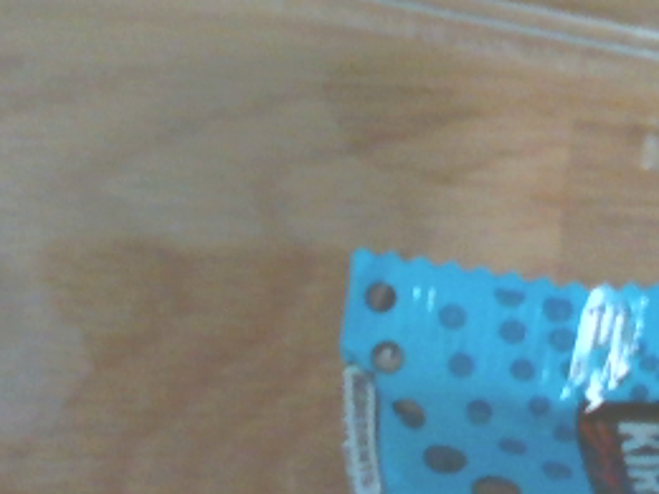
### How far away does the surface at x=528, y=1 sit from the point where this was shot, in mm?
about 187 mm

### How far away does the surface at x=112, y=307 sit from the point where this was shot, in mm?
about 178 mm

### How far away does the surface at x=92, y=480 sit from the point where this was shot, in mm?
about 178 mm

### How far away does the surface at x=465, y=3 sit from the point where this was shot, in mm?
about 185 mm

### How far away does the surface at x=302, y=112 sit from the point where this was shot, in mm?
about 182 mm

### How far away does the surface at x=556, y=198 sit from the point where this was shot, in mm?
about 187 mm

